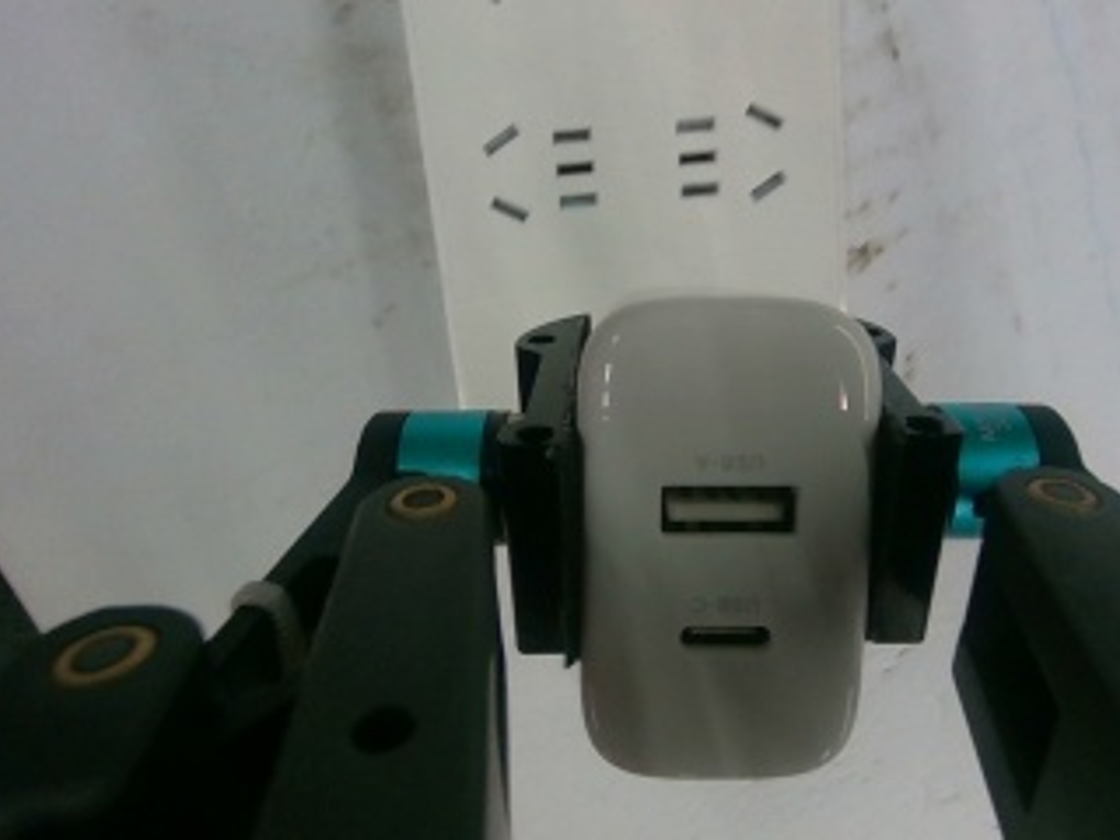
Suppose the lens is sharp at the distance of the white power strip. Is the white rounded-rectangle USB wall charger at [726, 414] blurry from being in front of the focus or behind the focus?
in front of the focus

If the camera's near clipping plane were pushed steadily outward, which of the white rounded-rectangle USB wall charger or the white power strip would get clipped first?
the white rounded-rectangle USB wall charger

